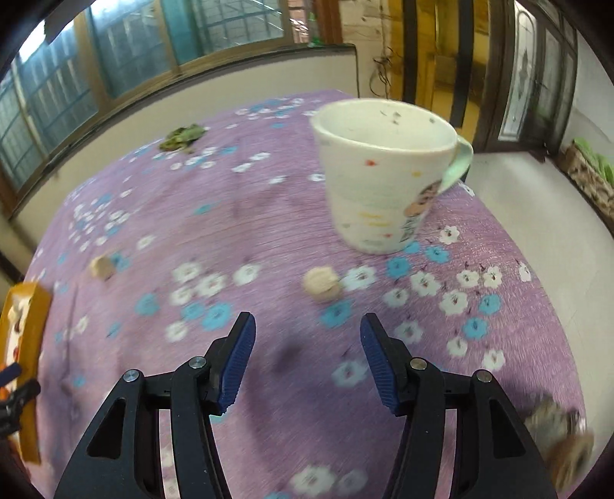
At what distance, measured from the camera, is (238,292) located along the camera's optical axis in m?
0.185

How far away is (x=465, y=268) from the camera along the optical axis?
168 mm

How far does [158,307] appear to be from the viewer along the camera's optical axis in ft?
0.601

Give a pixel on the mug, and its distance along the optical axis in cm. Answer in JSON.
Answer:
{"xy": [384, 180], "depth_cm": 12.4}

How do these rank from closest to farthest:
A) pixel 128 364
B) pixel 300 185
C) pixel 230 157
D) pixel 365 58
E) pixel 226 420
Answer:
1. pixel 226 420
2. pixel 128 364
3. pixel 300 185
4. pixel 230 157
5. pixel 365 58

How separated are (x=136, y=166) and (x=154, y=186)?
0.570 ft

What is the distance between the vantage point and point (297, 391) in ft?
0.443

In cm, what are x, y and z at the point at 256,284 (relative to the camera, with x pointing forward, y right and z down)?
(18.8, -3.9, 2.3)

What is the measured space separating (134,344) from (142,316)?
2.9 centimetres

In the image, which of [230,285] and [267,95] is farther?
[267,95]

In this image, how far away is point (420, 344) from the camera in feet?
0.462

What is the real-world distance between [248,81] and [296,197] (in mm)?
1055

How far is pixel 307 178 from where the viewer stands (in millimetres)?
264

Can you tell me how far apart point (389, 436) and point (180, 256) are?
0.237 metres

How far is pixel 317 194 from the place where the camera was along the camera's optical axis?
0.244 meters

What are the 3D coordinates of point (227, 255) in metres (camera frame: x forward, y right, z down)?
(0.210, -0.071, -0.001)

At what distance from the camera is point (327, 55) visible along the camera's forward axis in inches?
34.00

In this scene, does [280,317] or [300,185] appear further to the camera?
[300,185]
